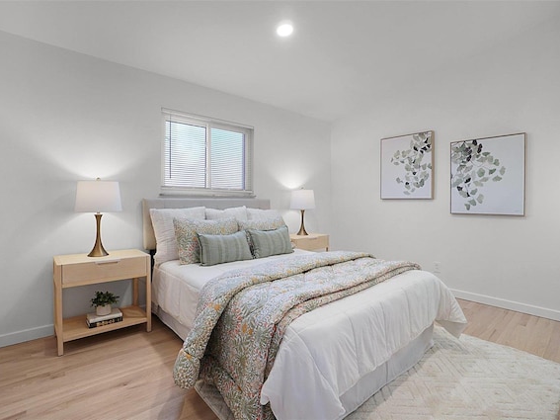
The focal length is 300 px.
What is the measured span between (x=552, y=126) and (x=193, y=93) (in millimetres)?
3697

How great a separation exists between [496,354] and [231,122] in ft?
11.3

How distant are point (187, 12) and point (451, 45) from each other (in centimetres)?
268

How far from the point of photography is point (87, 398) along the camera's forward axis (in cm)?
176

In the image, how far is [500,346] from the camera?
247 centimetres

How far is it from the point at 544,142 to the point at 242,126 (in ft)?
10.6

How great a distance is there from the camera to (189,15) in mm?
2412

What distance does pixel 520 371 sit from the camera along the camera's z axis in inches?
82.8

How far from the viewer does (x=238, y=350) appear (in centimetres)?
155

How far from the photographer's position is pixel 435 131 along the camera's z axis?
3814mm

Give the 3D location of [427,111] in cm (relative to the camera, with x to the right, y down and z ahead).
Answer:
(185, -124, 387)

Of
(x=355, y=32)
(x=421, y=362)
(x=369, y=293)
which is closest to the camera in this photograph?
(x=369, y=293)

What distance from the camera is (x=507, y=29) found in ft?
10.1

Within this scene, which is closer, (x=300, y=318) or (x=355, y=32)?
(x=300, y=318)

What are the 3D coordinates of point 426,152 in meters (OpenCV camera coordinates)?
(1.84, -0.72, 3.88)

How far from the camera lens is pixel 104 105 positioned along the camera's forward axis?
9.26 ft

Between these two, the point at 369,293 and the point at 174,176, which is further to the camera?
the point at 174,176

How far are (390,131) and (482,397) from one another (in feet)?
10.8

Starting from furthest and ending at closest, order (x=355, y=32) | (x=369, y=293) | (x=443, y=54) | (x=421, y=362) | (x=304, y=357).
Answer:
(x=443, y=54), (x=355, y=32), (x=421, y=362), (x=369, y=293), (x=304, y=357)

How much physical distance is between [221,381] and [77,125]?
2.48 metres

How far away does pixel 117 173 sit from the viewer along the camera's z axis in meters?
2.91

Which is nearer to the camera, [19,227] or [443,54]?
[19,227]

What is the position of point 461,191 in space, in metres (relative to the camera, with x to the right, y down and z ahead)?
(2.11, -0.22, 3.58)
